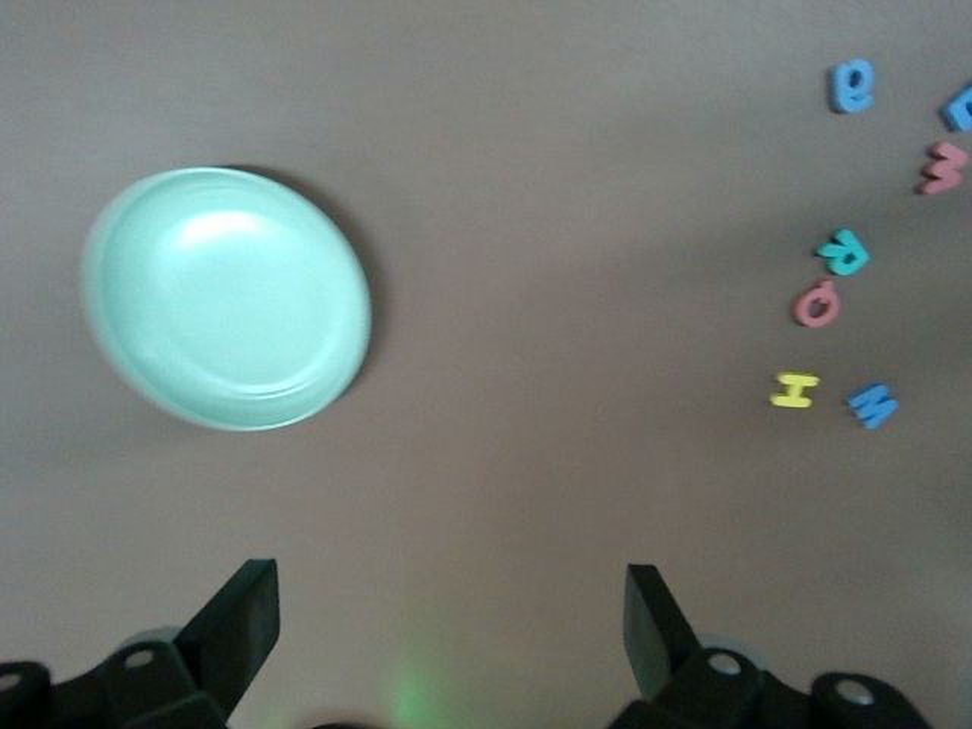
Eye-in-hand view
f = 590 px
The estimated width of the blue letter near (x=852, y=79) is 3 centimeters.
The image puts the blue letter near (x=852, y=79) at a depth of 42 centimeters.
